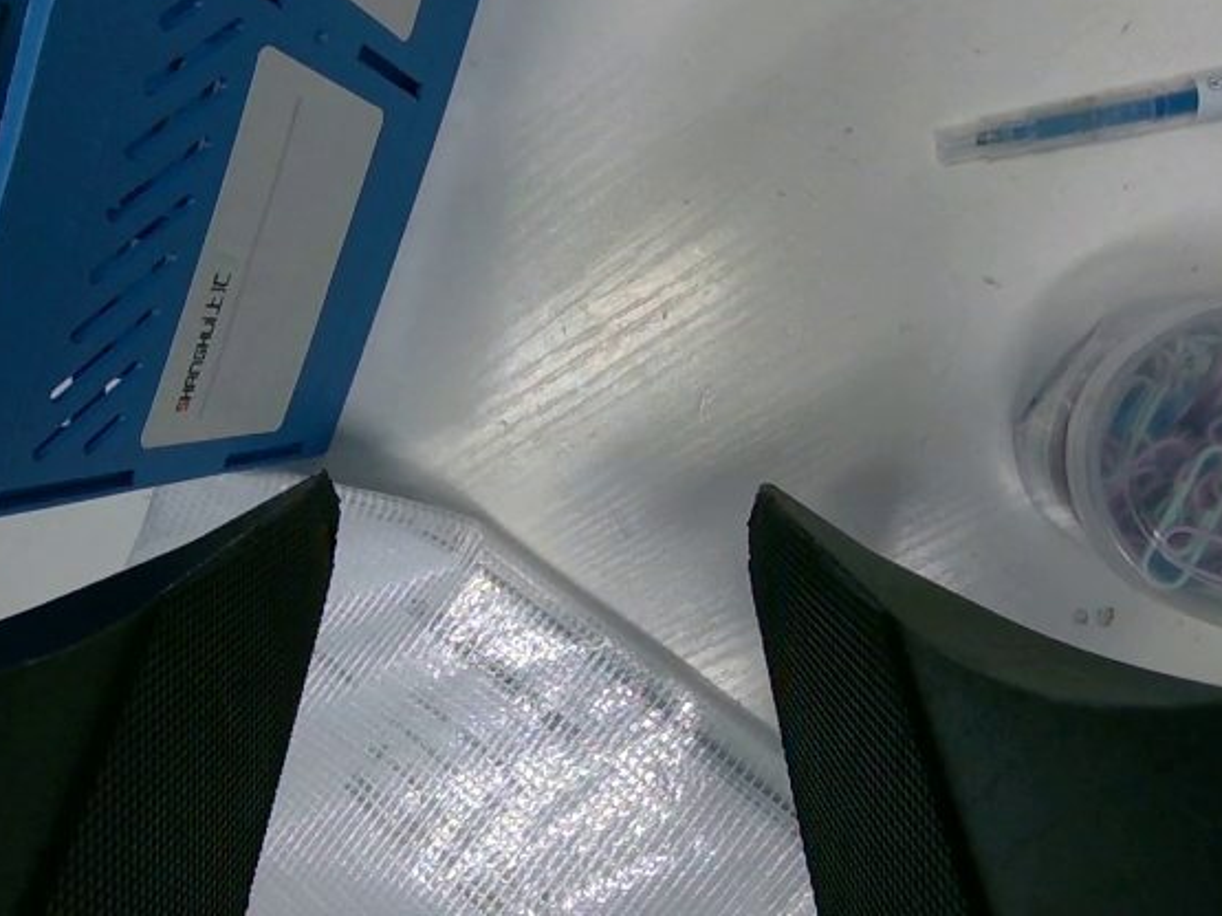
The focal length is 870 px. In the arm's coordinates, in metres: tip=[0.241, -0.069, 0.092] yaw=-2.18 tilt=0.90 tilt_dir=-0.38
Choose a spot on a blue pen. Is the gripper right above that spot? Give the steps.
Blue pen: pixel (1090, 122)
Where the gripper would land: (641, 456)
Offset right in the picture ≈ 0.106 m
Offset up in the picture ≈ 0.082 m
Picture right, in the arm's axes = (cos(yaw), sin(yaw)) = (cos(-2.18), sin(-2.18)) = (-0.572, -0.820)
Picture up, in the arm's axes = (-sin(yaw), cos(yaw)) = (0.820, -0.572)
Move = offset right × picture right + offset up × picture up = 0.106 × (-0.572, -0.820) + 0.082 × (0.820, -0.572) = (0.007, -0.134) m
New position = tip + move = (0.241, -0.069) + (0.007, -0.134) = (0.248, -0.203) m
Distance to move = √(0.007² + (-0.134)²) = 0.134 m
Lined up (within 0.02 m)? 0.134 ≥ 0.02, so no
